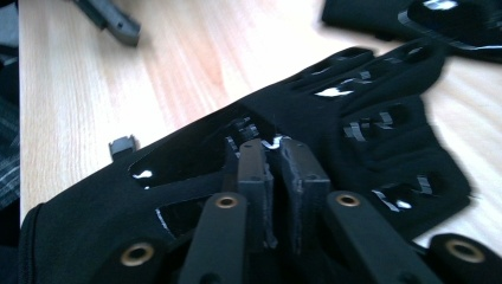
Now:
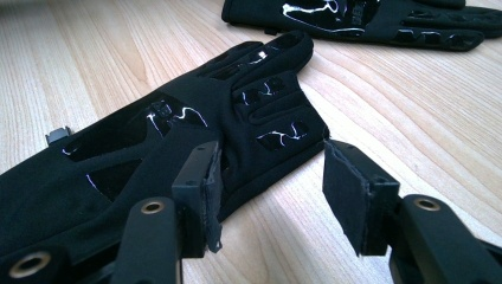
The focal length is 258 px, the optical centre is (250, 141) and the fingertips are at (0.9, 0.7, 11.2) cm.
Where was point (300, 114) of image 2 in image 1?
[432, 160]
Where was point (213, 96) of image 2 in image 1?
[315, 122]
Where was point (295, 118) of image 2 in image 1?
[426, 167]
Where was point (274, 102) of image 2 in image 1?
[396, 139]
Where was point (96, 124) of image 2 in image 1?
[166, 140]
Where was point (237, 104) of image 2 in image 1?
[347, 138]
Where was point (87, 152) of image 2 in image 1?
[156, 176]
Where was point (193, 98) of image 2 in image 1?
[287, 121]
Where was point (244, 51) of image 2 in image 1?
[353, 62]
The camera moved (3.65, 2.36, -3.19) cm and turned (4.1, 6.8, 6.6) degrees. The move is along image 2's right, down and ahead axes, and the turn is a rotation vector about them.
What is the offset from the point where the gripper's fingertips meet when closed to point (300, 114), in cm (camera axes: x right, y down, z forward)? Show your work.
Match in image 1: (432, 160)
Lens distortion: small
Without the rotation = (432, 160) rotated by (-4.1, -6.8, -6.6) degrees = (392, 159)
Shift in x = 392 - 300 = 92 px
Pixels from centre = 392 - 250 = 142 px
Depth = (focal length * move right - pixels from centre * move ahead) / shift = (258 * 3.65 - 142 * (-3.19)) / 92 = (941.7 - (-452.98)) / 92 = 1394.68 / 92 = 15.2 cm
Right of the camera = (x - centre x) * depth / focal length = (300 - 250) * 15.2 / 258 = 2.9 cm
Down from the camera = (y - centre y) * depth / focal length = (114 - 141) * 15.2 / 258 = -1.6 cm
From the fingertips = (right, down, depth) - fingertips = (2.9, -1.6, 15.2) - (0.9, 0.7, 11.2) = (2.0, -2.3, 4.0) cm
Between the fingers? no
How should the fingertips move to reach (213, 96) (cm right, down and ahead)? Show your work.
Match in image 1: (315, 122)
Lens distortion: small
Without the rotation = (315, 122) rotated by (-4.1, -6.8, -6.6) degrees = (282, 135)
Shift in x = 282 - 213 = 69 px
Pixels from centre = 282 - 250 = 32 px
Depth = (focal length * move right - pixels from centre * move ahead) / shift = (258 * 3.65 - 32 * (-3.19)) / 69 = (941.7 - (-102.08)) / 69 = 1043.78 / 69 = 15.1 cm
Right of the camera = (x - centre x) * depth / focal length = (213 - 250) * 15.1 / 258 = -2.2 cm
Down from the camera = (y - centre y) * depth / focal length = (96 - 141) * 15.1 / 258 = -2.6 cm
From the fingertips = (right, down, depth) - fingertips = (-2.2, -2.6, 15.1) - (0.9, 0.7, 11.2) = (-3.1, -3.3, 3.9) cm
Between the fingers? no
